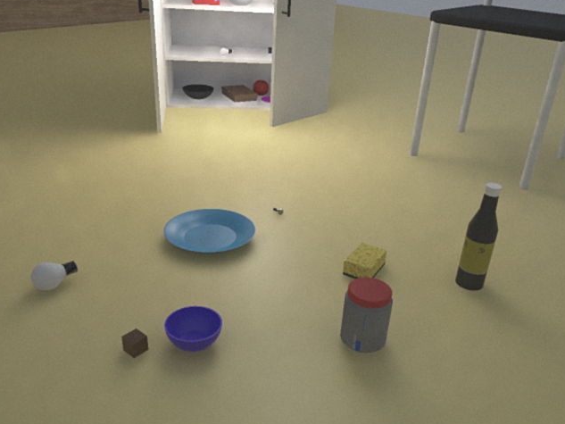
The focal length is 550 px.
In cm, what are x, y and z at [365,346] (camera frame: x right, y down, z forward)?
(14.6, 23.6, 95.0)

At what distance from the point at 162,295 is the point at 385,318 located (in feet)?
1.456

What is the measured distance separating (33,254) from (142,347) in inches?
16.95

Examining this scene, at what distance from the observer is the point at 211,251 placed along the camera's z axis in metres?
1.211

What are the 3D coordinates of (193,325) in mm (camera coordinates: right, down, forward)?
(-163, 207, 993)

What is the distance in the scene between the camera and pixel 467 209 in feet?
4.972

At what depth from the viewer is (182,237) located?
4.229ft

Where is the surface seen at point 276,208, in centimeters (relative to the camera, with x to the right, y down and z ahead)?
(-1.6, -0.9, 143.9)

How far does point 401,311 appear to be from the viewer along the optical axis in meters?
1.077

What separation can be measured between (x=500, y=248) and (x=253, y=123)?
1.097 m

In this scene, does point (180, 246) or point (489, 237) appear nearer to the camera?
point (489, 237)

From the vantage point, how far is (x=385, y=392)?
34.63 inches

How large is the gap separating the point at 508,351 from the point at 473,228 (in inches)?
10.00

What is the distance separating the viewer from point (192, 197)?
59.00 inches

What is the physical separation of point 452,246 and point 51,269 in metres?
0.899

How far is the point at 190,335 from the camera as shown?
980 millimetres

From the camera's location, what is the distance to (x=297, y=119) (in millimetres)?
2164

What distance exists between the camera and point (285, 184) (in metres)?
1.609

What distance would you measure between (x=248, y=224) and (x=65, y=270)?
432mm
